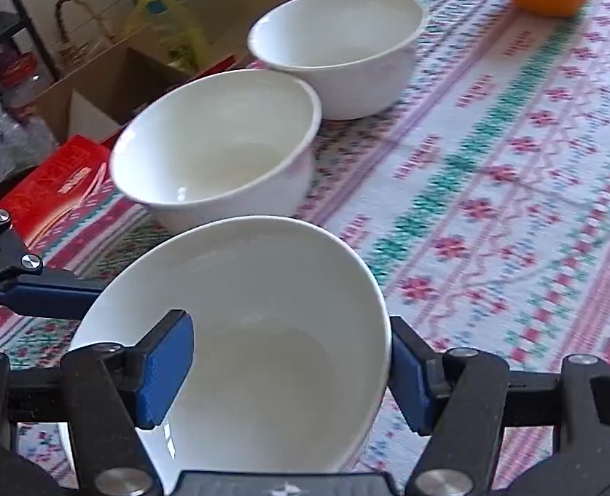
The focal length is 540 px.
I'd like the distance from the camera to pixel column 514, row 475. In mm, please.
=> 177 mm
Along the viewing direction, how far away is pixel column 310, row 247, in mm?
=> 166 mm
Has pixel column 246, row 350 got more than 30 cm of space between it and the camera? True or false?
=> false
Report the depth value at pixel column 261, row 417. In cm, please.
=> 16.1 cm
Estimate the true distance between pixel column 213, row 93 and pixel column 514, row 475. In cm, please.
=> 25.5 cm
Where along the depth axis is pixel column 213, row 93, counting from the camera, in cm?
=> 30.9 cm
